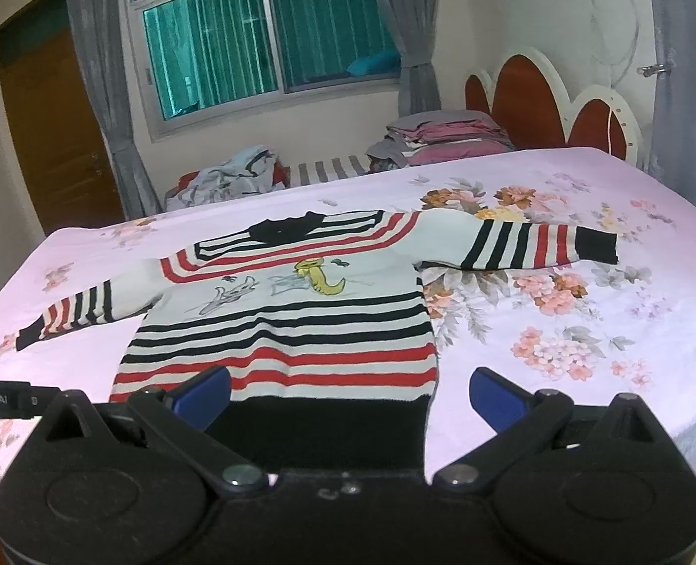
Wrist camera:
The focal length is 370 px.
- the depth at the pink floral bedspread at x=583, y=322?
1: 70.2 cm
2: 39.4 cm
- 2
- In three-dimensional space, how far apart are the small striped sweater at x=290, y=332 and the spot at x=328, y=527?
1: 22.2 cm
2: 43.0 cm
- 2
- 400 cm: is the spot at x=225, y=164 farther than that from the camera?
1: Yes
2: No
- 2
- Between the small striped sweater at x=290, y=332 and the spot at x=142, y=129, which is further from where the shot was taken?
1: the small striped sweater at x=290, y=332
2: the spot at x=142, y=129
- 2
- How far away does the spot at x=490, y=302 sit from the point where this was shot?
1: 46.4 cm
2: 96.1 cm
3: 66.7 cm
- 1
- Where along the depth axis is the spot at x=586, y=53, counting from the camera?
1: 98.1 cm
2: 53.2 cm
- 1
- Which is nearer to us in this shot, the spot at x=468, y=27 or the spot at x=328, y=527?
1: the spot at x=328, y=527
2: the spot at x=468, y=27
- 1
